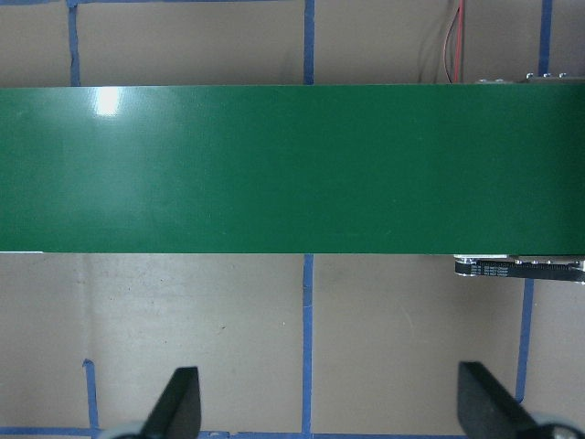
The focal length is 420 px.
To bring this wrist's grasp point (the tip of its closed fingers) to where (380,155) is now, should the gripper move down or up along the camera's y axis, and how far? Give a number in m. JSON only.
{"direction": "up", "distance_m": 0.112}

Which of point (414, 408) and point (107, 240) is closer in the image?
point (107, 240)

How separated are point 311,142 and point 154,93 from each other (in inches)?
5.55

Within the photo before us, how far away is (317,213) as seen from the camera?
372 mm

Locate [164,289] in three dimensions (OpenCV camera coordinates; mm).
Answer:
(-146, 79, 460)

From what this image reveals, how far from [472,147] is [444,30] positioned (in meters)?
0.136

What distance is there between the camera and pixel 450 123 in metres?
0.359

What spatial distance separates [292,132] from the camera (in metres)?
0.364

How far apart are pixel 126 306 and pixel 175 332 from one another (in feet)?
0.197

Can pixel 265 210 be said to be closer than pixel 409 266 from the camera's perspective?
Yes

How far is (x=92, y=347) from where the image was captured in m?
0.470

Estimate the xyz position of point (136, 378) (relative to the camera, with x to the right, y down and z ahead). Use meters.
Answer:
(-0.181, 0.182, 0.475)

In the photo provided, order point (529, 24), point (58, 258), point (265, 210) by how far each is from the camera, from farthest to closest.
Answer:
point (58, 258), point (529, 24), point (265, 210)

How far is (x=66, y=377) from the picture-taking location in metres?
0.475

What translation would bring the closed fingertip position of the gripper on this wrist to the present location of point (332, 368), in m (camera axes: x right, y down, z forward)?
(0.027, 0.107, 0.308)

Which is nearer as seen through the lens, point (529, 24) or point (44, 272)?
point (529, 24)

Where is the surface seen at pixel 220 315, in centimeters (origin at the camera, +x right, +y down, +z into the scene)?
(-8.4, 10.9, 46.3)

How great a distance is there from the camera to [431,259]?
0.448 m

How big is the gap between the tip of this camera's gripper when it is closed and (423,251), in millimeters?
239

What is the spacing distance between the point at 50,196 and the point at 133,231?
8.1cm

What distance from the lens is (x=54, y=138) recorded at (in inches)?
14.65

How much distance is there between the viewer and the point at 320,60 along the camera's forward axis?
0.423 m

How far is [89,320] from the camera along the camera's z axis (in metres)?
0.466

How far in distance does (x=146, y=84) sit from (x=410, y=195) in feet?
0.935

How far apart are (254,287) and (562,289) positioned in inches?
12.97

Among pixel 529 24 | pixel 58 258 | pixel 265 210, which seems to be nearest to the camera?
pixel 265 210

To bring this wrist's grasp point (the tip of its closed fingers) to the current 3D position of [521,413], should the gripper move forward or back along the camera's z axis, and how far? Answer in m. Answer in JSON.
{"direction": "back", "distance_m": 0.048}
